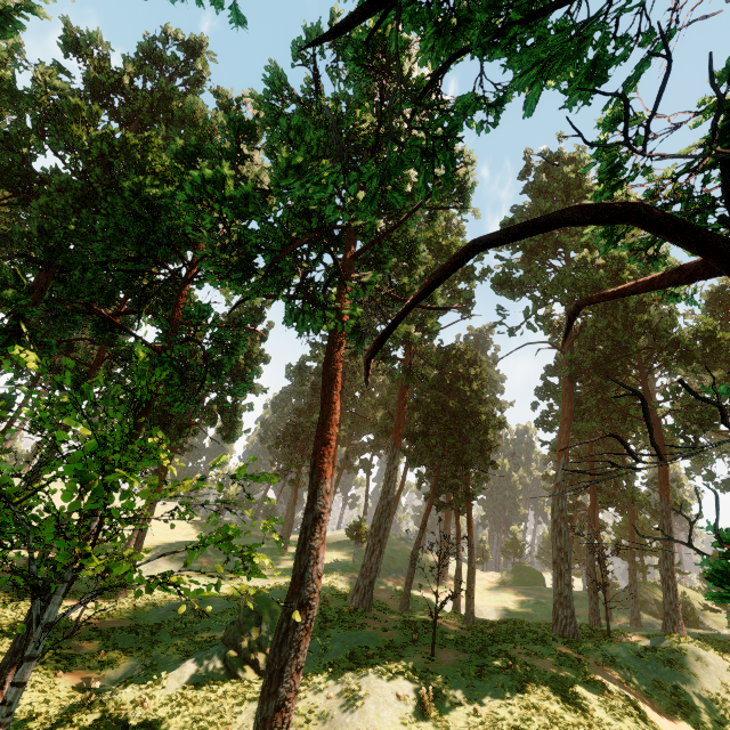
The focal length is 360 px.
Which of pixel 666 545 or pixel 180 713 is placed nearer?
pixel 180 713

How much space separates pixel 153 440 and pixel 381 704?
12.8 metres

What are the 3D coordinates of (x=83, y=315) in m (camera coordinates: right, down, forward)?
(-23.61, -4.17, 30.66)

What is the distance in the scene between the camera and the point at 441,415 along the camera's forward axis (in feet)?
104

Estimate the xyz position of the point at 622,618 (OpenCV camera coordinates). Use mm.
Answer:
(28452, 28073, 40375)

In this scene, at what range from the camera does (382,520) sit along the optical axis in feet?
83.1

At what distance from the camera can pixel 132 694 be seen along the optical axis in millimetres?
14148

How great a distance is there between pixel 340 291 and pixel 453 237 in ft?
65.5

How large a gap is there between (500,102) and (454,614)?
33974mm

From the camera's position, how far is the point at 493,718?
497 inches

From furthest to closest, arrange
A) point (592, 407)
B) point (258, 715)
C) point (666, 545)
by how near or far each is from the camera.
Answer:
1. point (592, 407)
2. point (666, 545)
3. point (258, 715)

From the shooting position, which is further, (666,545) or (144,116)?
(666,545)

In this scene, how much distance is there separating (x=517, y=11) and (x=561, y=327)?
120 feet

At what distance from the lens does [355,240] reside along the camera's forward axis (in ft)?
51.2

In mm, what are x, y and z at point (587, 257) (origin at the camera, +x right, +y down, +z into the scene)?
(14653, -7083, 23984)

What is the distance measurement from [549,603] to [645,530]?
18.2 metres

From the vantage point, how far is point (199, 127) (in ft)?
74.6

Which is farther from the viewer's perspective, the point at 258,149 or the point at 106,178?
the point at 258,149

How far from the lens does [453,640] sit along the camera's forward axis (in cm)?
1938

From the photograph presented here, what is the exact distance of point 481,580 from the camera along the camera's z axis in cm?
5303

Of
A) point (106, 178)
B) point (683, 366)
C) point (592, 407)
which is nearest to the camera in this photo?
point (106, 178)

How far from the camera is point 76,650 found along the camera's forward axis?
784 inches

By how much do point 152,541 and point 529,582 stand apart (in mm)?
51594
